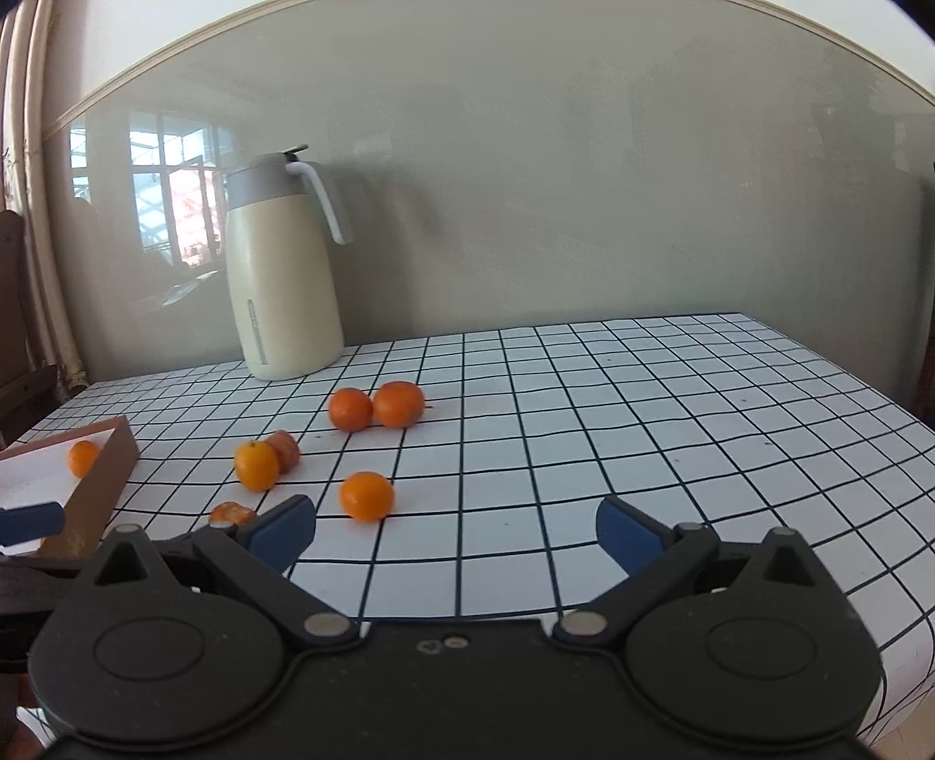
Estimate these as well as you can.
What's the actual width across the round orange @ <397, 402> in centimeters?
around 4.2cm
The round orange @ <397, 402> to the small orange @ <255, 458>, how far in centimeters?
around 12.2cm
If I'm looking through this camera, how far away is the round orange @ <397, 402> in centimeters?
around 35.0cm
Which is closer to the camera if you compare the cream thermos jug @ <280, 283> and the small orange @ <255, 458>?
the small orange
